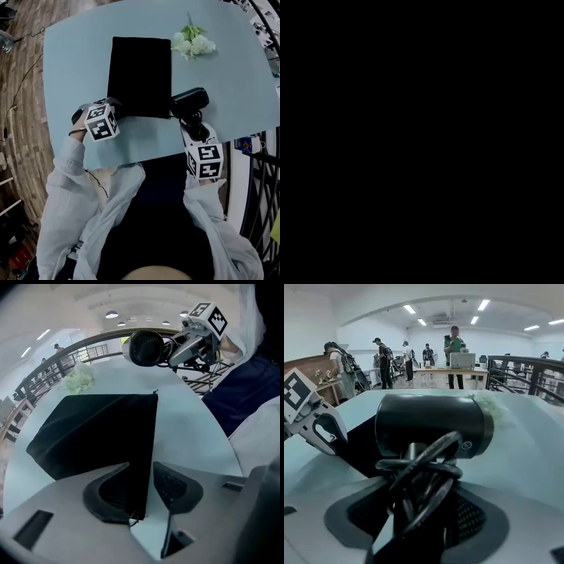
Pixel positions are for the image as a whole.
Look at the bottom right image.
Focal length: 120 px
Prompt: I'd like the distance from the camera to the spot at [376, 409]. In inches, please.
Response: The depth is 19.4 in.

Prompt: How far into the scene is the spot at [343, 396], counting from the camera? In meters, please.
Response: The camera is 2.981 m from the spot at [343, 396].

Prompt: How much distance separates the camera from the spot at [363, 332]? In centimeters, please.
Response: 298.5 cm, roughly.

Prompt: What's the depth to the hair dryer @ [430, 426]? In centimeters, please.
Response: It's about 10.8 cm away.

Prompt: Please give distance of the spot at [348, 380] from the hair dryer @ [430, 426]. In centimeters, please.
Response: Around 220.7 cm, point to point.

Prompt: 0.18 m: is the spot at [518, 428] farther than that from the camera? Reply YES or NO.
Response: YES

